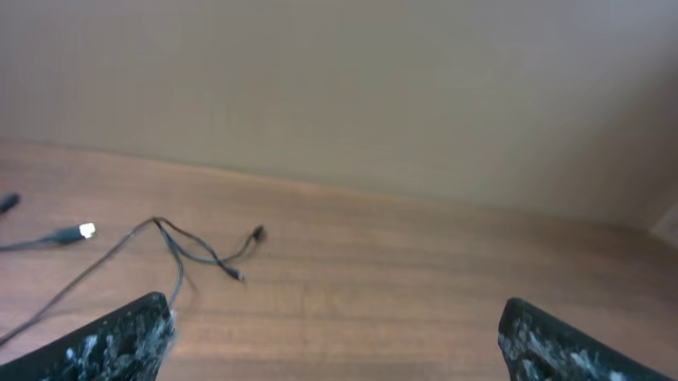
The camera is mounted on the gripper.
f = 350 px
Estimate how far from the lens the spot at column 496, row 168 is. The spot at column 496, row 168 sits about 0.733 m away.
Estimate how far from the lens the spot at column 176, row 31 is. The spot at column 176, row 31 sits about 0.521 m away.
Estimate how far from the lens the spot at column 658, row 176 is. The spot at column 658, row 176 sits about 0.814 m away.
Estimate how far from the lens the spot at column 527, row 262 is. The spot at column 527, row 262 sits about 0.598 m away.
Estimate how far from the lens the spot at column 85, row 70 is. The spot at column 85, row 70 sits about 0.527 m away.
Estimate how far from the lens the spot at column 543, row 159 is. The spot at column 543, row 159 sits about 0.740 m away.
